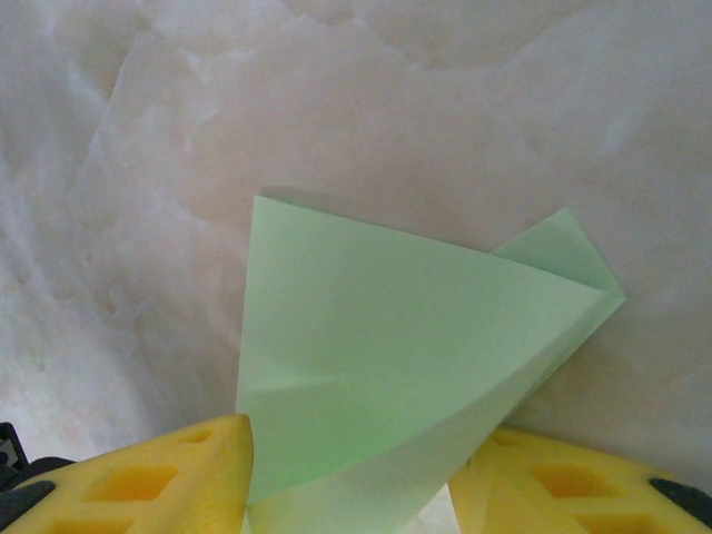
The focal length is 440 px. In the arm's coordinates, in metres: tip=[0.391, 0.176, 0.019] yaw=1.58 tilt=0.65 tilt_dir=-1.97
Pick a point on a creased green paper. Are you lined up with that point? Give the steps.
Creased green paper: at (394, 344)
Where the gripper would land if lowered straight down: (368, 429)
Error right in the image ≈ 0.005 m
Error up in the image ≈ 0.021 m
Image right, in the arm's axes = (cos(yaw), sin(yaw)) = (cos(1.58), sin(1.58)) = (-0.009, 1.000)
Image up, in the arm's axes = (-sin(yaw), cos(yaw)) = (-1.000, -0.009)
Move = error right * image right + error up * image up = 0.005 * (-0.009, 1.000) + 0.021 * (-1.000, -0.009) = (-0.021, 0.005) m
Target = tip + move = (0.391, 0.176) + (-0.021, 0.005) = (0.370, 0.181) m
Distance to move = sqrt((-0.021)^2 + 0.005^2) = 0.022 m
Lined up (within 0.02 m)? 0.022 >= 0.02, so no
